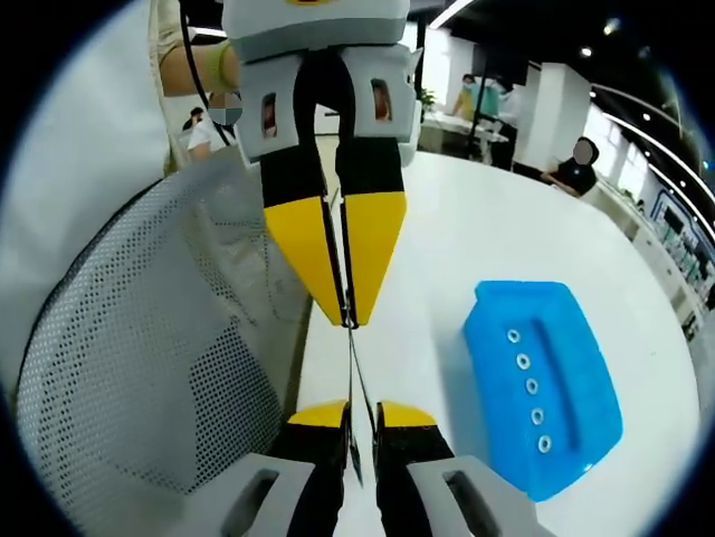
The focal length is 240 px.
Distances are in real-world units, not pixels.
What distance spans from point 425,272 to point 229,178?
0.709 ft

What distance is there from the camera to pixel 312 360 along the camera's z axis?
0.175 m

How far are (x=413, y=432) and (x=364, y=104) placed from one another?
120 millimetres

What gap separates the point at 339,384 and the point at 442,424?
8.3cm

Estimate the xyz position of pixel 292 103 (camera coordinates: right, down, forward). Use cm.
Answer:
(-2.6, -7.1, 6.8)

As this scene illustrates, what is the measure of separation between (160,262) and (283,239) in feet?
0.453

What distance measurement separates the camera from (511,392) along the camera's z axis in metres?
0.115

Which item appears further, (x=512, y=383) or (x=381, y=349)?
(x=381, y=349)

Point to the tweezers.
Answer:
[351,380]

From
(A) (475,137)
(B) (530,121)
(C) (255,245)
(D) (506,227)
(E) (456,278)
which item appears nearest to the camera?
(C) (255,245)

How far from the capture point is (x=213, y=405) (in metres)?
0.146

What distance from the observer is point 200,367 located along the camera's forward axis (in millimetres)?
159

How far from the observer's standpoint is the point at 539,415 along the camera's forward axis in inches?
5.29

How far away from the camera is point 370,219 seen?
0.244 feet

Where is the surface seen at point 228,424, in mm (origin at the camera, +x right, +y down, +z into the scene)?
(-107, 111, 145)

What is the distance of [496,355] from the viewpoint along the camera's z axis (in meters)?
0.137

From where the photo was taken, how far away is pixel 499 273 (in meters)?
0.254

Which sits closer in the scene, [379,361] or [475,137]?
[379,361]
